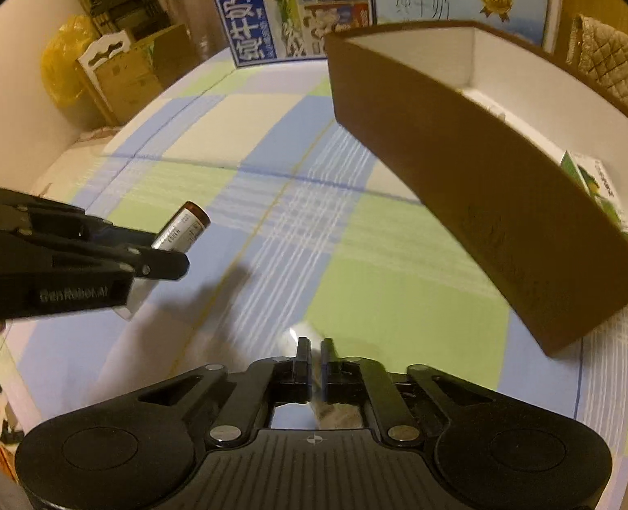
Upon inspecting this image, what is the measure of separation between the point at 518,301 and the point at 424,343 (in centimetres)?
7.8

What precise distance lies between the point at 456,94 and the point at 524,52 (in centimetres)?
25.8

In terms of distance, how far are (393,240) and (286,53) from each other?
455 millimetres

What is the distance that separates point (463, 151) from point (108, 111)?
1546 mm

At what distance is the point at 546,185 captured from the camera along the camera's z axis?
0.12 m

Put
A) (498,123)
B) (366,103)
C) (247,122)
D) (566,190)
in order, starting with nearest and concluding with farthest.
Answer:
(566,190) < (498,123) < (366,103) < (247,122)

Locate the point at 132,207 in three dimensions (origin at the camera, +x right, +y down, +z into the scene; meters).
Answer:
(-0.222, -0.061, 0.324)

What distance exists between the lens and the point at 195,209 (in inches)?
7.55

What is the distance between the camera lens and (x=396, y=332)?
19.8 cm

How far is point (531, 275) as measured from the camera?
160 millimetres

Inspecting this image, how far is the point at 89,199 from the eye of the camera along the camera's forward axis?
361mm

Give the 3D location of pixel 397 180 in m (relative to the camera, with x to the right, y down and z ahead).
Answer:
(0.080, -0.073, 0.281)

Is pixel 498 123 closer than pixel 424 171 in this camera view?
Yes

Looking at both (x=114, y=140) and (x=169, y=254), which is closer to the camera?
(x=169, y=254)

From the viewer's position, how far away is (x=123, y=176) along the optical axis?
372 millimetres

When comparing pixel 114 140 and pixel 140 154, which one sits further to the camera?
pixel 114 140

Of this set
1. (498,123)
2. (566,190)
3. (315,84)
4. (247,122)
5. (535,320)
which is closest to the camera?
(566,190)

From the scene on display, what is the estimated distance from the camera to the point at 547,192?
123mm

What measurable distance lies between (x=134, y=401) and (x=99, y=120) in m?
1.71

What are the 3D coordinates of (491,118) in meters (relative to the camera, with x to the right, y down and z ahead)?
(0.099, -0.079, 0.138)

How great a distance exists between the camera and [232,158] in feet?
1.12

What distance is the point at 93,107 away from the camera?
43.24 inches

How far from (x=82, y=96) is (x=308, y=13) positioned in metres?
1.35
